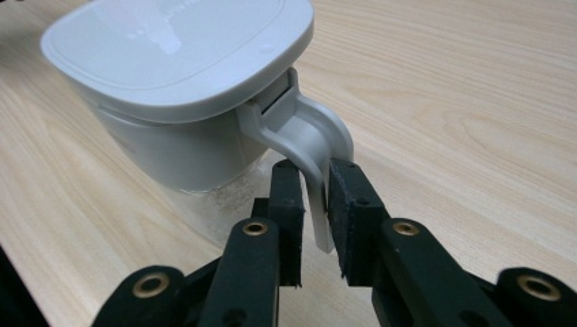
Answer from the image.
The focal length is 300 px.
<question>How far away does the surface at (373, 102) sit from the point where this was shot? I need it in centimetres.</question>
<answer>About 23.2cm.</answer>
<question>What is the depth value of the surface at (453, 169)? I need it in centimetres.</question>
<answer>Looks like 19.0cm.</answer>
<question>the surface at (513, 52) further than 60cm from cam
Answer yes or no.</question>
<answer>no</answer>
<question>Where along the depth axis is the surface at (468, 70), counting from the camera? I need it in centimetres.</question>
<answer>Its depth is about 24.7cm.</answer>
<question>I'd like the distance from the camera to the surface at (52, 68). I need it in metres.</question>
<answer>It's 0.299m away.</answer>
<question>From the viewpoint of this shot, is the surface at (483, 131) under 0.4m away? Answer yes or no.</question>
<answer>yes</answer>
